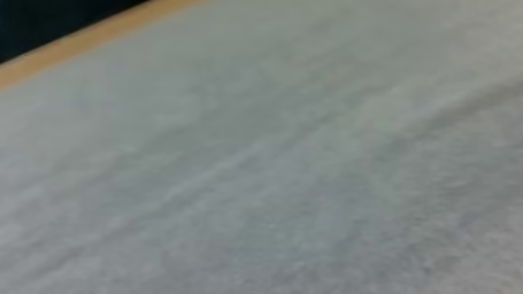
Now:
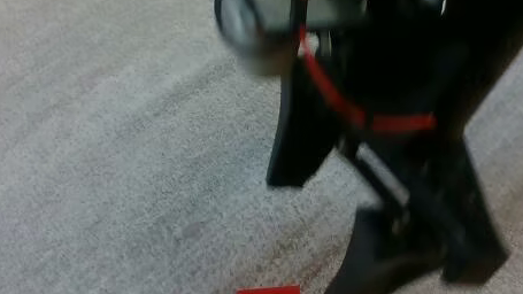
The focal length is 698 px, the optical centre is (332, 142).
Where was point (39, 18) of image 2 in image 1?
[316, 36]
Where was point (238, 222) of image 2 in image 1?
[498, 262]
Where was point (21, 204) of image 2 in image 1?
[281, 212]
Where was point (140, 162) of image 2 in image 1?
[399, 184]
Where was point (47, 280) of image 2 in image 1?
[298, 291]
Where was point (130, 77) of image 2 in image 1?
[396, 98]
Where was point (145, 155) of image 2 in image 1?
[404, 178]
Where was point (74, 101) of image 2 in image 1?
[340, 117]
